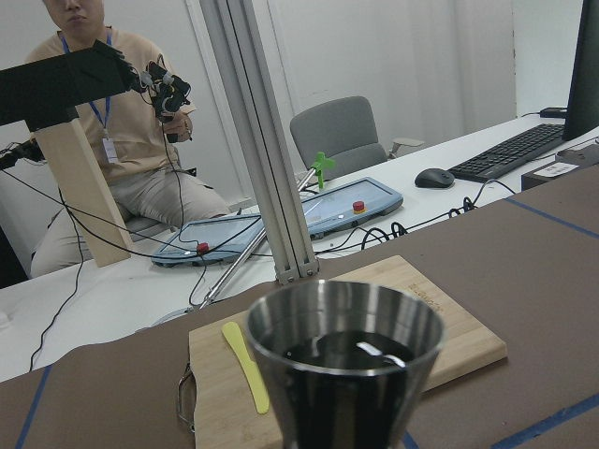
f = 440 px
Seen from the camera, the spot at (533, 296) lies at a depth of 53.2 cm.
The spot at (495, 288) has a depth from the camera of 56.2 cm.
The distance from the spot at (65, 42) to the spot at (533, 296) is 171.4 cm.
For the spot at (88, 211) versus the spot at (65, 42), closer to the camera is the spot at (88, 211).
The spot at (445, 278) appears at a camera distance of 61.0 cm.
